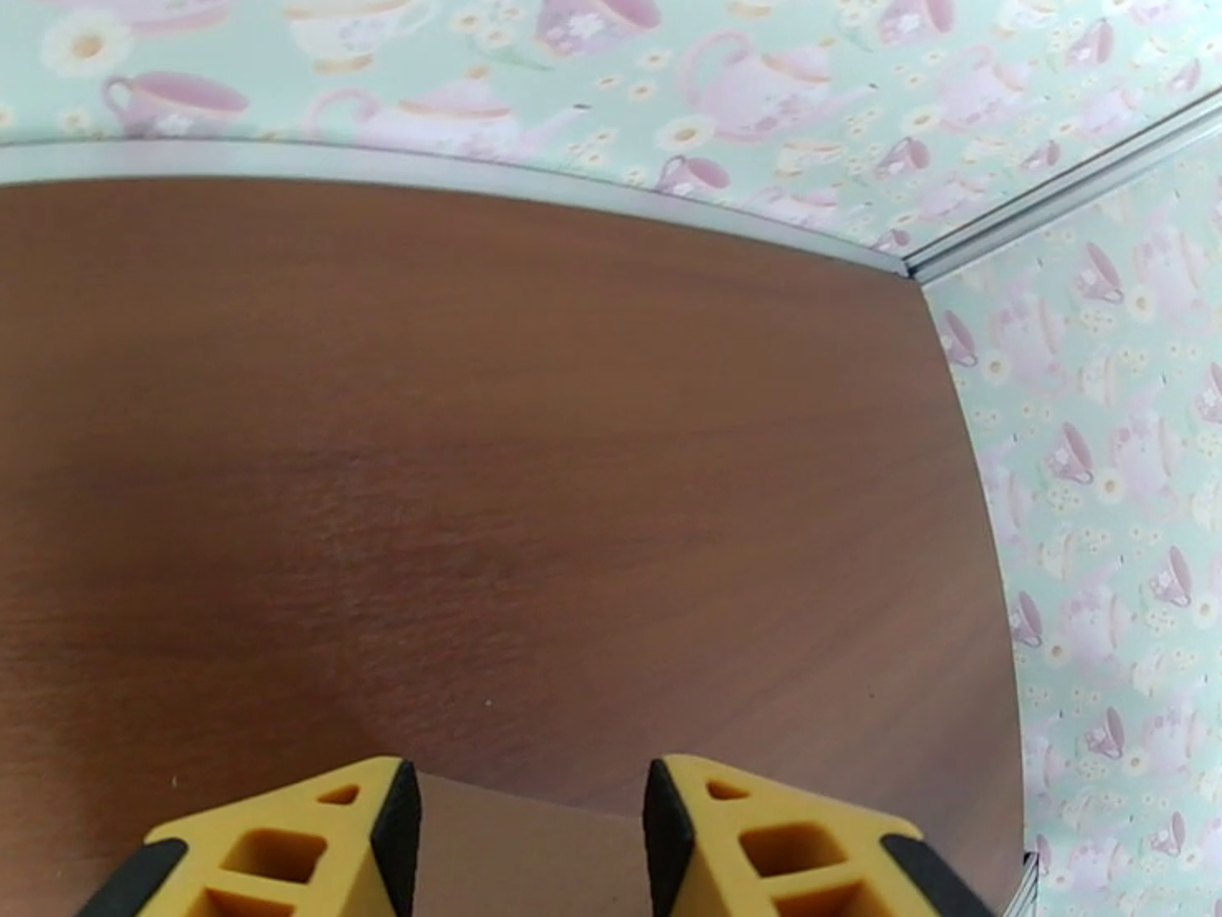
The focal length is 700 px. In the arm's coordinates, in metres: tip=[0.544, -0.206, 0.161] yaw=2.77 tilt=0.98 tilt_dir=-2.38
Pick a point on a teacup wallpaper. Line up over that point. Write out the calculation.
Teacup wallpaper: at (606, 12)
Where the gripper would land: (298, 716)
Gap right in the picture ≈ 0.065 m
Gap up in the picture ≈ 0.281 m
Picture right, in the arm's axes = (cos(yaw), sin(yaw)) = (cos(2.77), sin(2.77)) = (-0.932, 0.363)
Picture up, in the arm's axes = (-sin(yaw), cos(yaw)) = (-0.363, -0.932)
Move = gap right * picture right + gap up * picture up = 0.065 * (-0.932, 0.363) + 0.281 * (-0.363, -0.932) = (-0.163, -0.238) m
New position = tip + move = (0.544, -0.206) + (-0.163, -0.238) = (0.381, -0.444) m
Distance to move = sqrt((-0.163)^2 + (-0.238)^2) = 0.288 m
Lined up before moving (within 0.02 m)? 0.288 >= 0.02, so no
